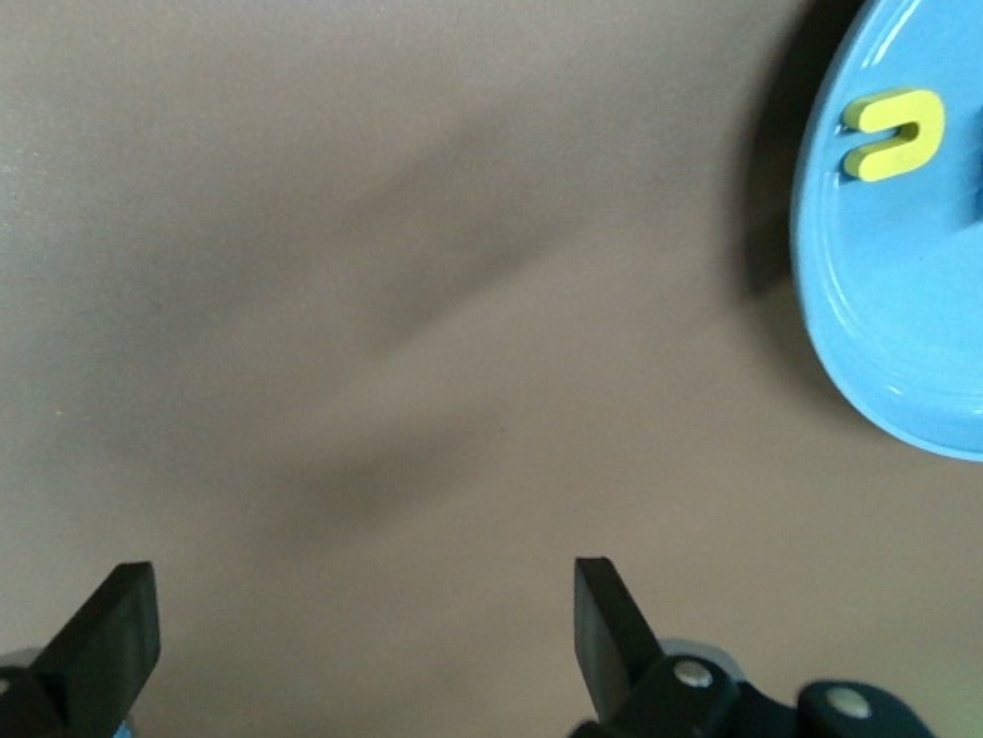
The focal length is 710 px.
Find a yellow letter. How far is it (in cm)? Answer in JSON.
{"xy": [927, 121], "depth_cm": 19.7}
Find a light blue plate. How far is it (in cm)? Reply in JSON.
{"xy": [925, 328], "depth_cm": 23.1}
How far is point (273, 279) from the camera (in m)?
0.215
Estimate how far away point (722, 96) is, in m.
0.201
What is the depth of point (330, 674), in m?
0.287
